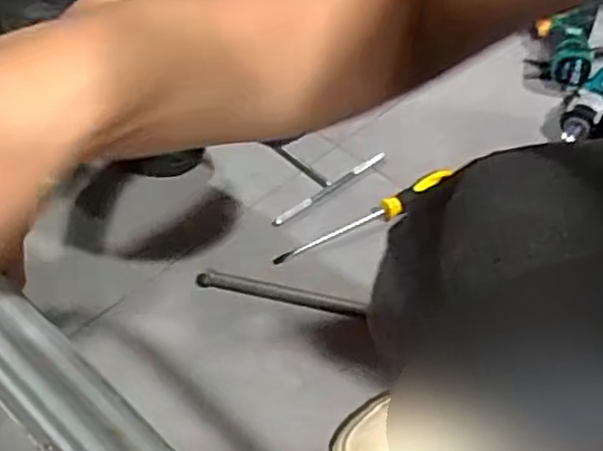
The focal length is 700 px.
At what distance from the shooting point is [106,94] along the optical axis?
19.6 centimetres

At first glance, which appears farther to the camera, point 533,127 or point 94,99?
point 533,127

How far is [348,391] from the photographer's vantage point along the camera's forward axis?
0.686 metres

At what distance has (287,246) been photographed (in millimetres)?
798

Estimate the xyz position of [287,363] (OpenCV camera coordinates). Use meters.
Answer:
(-0.015, 0.138, 0.702)

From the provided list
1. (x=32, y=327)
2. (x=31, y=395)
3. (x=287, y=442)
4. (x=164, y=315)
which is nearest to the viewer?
(x=31, y=395)

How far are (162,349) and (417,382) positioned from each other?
1.408 ft

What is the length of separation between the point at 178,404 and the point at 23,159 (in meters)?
0.522

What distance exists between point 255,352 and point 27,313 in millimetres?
425

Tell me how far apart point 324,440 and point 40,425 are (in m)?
0.468

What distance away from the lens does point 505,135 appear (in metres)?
0.961

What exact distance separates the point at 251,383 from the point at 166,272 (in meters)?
0.164

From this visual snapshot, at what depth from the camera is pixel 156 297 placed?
0.743 meters

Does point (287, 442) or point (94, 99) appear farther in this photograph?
point (287, 442)

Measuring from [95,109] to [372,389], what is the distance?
0.548 m

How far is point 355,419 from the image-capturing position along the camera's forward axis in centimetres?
64.0

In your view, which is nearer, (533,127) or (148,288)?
(148,288)

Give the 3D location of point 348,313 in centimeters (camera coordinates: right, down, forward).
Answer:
(5.0, 9.3, 74.4)

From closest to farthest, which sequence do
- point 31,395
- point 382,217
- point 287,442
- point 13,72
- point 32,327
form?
point 13,72 → point 31,395 → point 32,327 → point 287,442 → point 382,217

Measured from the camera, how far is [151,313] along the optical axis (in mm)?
729

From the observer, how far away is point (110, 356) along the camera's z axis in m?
0.687

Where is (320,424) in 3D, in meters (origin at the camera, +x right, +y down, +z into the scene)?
(0.018, 0.191, 0.672)

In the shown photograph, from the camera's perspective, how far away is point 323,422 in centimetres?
67.4
